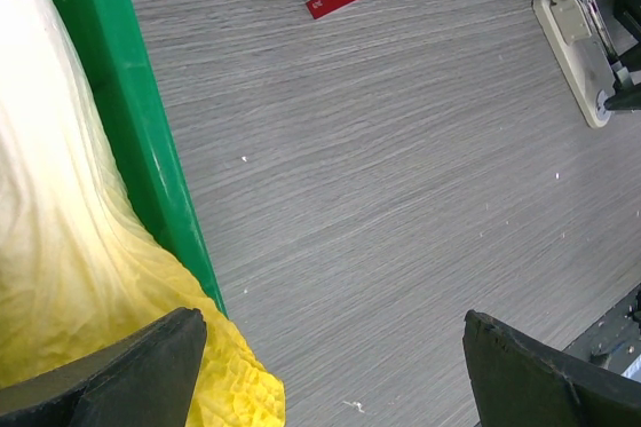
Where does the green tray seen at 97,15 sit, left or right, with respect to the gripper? left
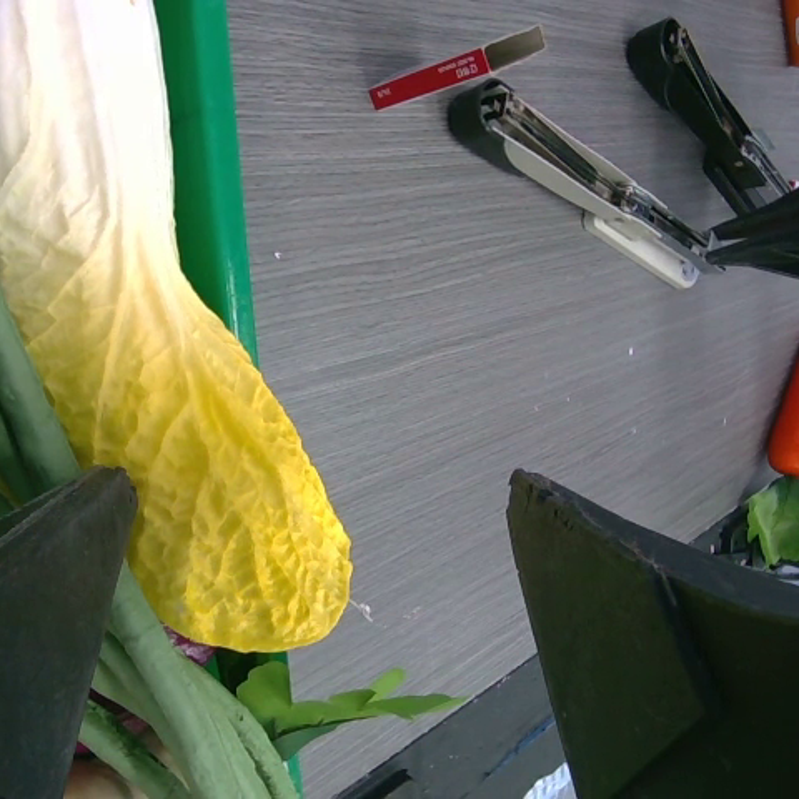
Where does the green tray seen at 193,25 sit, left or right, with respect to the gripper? left
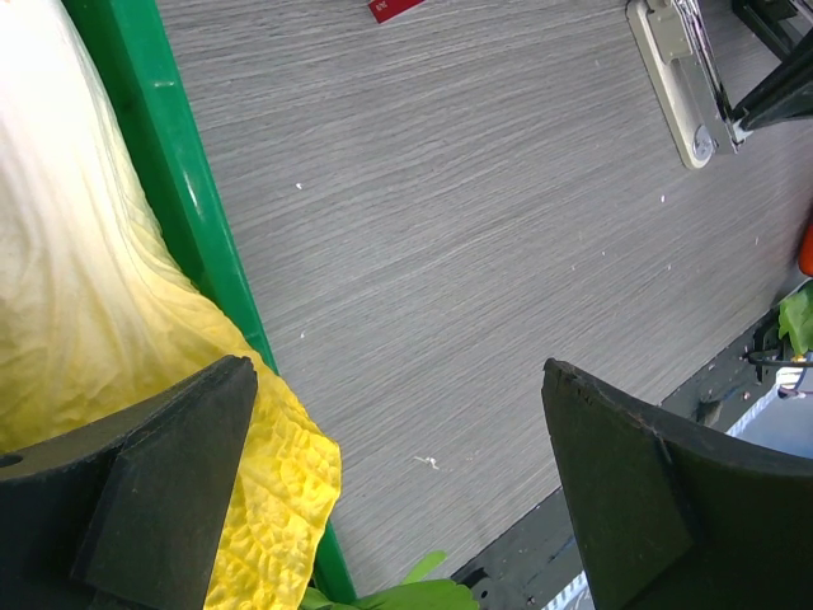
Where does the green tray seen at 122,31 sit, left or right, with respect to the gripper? left
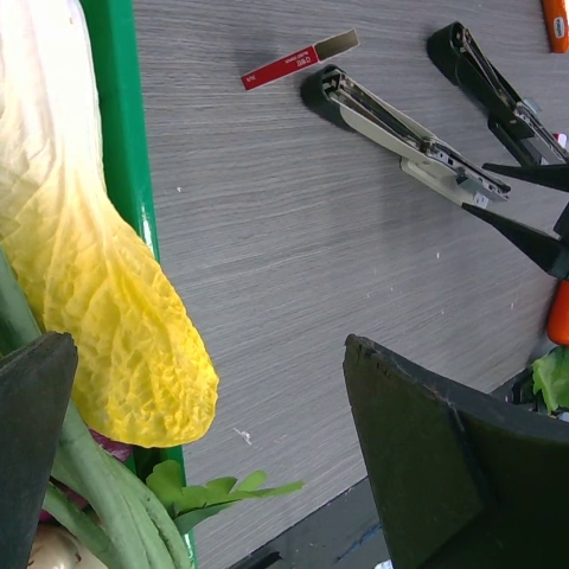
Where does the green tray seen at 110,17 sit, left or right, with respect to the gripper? left
